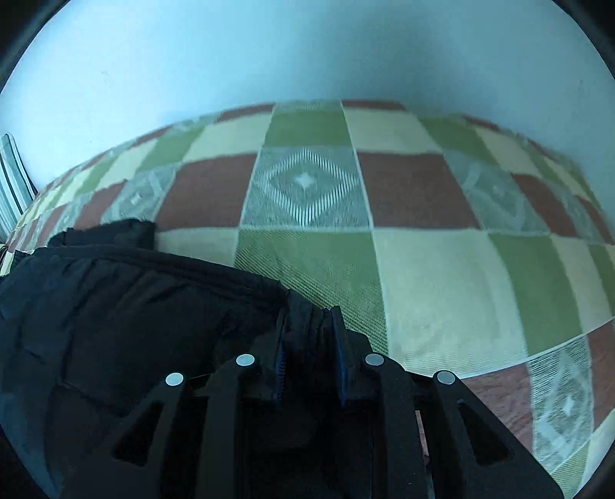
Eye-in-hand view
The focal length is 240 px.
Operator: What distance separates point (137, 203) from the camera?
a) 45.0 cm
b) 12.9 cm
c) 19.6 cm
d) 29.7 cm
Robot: c)
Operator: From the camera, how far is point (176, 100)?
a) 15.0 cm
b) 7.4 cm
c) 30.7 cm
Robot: c)
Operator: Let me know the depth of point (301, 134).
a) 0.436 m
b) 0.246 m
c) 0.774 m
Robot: b)
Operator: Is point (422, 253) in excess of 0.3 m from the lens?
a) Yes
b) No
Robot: b)
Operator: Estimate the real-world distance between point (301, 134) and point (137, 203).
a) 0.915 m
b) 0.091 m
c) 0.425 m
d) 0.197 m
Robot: d)
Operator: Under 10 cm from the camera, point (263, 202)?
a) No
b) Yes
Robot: a)
